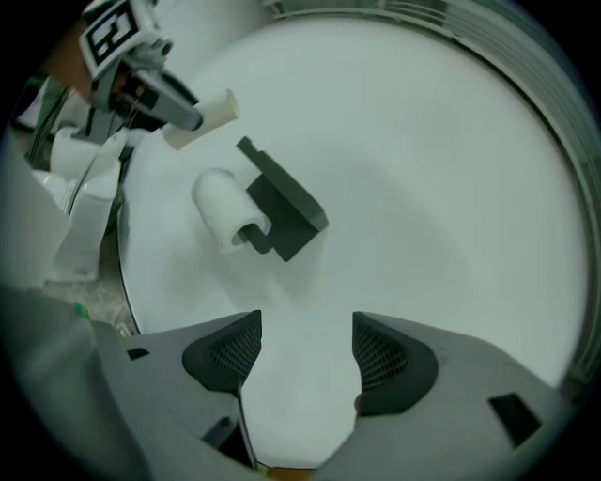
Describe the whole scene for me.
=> The camera looks down at a round white tabletop, with two open grey gripper fingers with black textured pads at the bottom. A white paper roll sits on a dark holder left of centre, and a second gripper with a square black-and-white marker reaches in from the upper left holding a pale tube. Some white items and clutter are visible off the table on the left.
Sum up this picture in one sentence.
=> A wrist-camera view of a round white table where another gripper holds a small tube near a white paper roll on a dark holder.
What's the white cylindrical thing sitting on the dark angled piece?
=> A toilet paper roll
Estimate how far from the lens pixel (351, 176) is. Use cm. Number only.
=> 22.6
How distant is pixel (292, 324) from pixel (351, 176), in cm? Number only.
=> 28.6
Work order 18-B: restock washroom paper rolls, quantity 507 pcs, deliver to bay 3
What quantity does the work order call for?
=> 507 pcs
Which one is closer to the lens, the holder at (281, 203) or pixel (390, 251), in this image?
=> pixel (390, 251)
